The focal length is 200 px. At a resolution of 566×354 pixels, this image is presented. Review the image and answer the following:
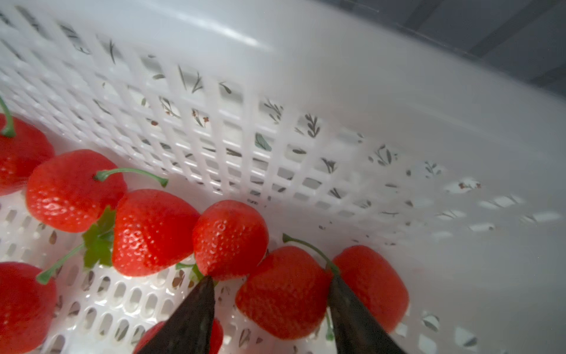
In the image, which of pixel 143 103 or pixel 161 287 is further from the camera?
pixel 161 287

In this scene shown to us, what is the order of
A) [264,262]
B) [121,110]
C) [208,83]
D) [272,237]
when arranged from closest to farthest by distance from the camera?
[208,83], [121,110], [264,262], [272,237]

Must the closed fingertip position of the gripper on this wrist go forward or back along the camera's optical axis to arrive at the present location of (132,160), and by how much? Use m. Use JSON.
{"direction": "forward", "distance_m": 0.024}

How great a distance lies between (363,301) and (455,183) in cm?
6.5

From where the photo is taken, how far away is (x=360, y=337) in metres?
0.064

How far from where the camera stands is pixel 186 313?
0.066 meters

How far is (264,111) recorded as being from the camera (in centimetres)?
6.0

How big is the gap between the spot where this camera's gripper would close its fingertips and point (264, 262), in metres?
0.012

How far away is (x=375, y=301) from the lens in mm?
97

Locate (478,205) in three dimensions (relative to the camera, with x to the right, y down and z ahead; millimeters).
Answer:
(72, 10, 69)

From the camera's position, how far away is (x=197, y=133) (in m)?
0.080

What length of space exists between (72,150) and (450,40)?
28.4 cm

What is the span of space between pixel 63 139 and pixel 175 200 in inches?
3.29

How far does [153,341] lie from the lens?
57mm

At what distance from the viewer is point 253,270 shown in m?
0.100

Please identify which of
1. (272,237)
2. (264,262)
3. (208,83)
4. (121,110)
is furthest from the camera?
(272,237)

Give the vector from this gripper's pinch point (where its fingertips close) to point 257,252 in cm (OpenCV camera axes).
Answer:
(-0.9, -1.4, 0.4)

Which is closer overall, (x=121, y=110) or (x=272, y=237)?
(x=121, y=110)

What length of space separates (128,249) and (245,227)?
0.182ft

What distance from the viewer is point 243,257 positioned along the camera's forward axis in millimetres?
94

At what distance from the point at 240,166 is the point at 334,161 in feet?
0.139

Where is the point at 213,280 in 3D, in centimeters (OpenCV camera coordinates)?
(-2.8, 4.6, 9.2)

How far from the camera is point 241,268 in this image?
0.311 ft

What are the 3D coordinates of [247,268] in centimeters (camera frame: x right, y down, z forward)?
(-1.3, 4.3, 9.7)

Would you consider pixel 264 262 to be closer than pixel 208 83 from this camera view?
No

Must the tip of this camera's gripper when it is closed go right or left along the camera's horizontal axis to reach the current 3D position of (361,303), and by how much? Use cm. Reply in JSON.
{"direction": "right", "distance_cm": 3.2}

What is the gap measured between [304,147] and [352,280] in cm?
7.3
